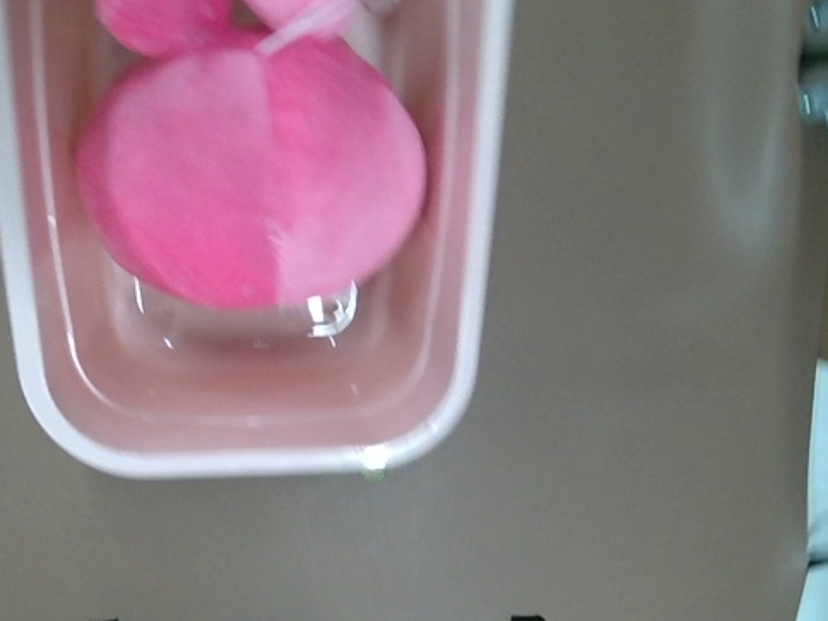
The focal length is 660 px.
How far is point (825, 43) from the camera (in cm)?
47.4
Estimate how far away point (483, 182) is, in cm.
33.5
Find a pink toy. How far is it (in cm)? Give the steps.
Pixel: (250, 180)
Edge pixels: (100, 230), (405, 113)
Span in the image = √((405 − 100)² + (230 − 113)²) = 327 px
Actual span ≈ 17.5 cm
Depth = focal length × actual span ÷ span in the image = 660 × 17.5 ÷ 327 = 35.3 cm
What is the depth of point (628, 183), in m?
0.494
